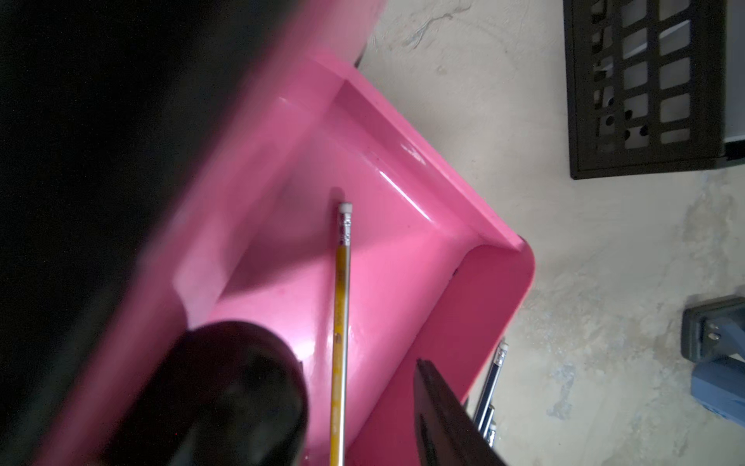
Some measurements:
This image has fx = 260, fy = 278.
Moving straight along its axis, the tool tip reaches the level of the yellow pencil after 5.3 centimeters.
On the wrist cam picture, the yellow pencil is away from where the fingers aim, vertically, by 4.0 centimeters up.
